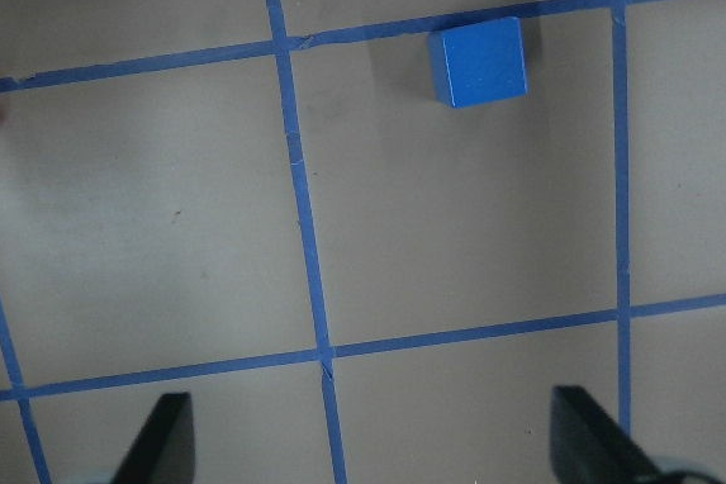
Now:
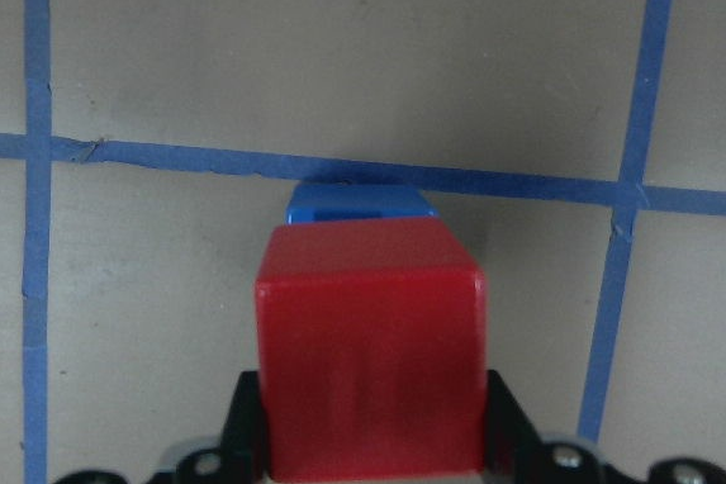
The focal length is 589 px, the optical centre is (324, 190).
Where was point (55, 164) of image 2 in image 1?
[291, 52]
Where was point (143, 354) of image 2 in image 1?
[358, 153]
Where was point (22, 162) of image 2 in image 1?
[273, 56]
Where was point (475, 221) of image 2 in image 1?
[533, 32]
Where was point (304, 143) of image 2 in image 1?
[428, 9]
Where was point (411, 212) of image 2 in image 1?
[504, 20]
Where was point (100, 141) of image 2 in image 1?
[315, 33]
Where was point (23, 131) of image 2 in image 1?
[271, 37]
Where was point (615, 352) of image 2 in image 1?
[628, 93]
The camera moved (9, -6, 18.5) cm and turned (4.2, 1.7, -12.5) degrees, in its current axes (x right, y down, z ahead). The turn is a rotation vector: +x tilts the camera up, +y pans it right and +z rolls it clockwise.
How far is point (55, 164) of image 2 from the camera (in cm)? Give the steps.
In image 1: (291, 52)
Lens distortion: small
Corrected for the turn = (291, 52) rotated by (-4.2, -1.7, 12.5) degrees = (300, 91)
Shift in x = 300 − 55 = 245 px
Pixels from centre = 300 − 324 = -24 px
Depth = (focal length × move right − pixels from centre × move ahead) / shift = (589 × 9 − (-24) × 18.5) / 245 = (5301 − (-444)) / 245 = 5745 / 245 = 23.4 cm
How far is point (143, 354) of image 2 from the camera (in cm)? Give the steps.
In image 1: (358, 153)
Lens distortion: small
Corrected for the turn = (358, 153) rotated by (-4.2, -1.7, 12.5) degrees = (343, 202)
Shift in x = 343 − 143 = 200 px
Pixels from centre = 343 − 324 = 19 px
Depth = (focal length × move right − pixels from centre × move ahead) / shift = (589 × 9 − 19 × 18.5) / 200 = (5301 − 351.5) / 200 = 4949.5 / 200 = 24.7 cm
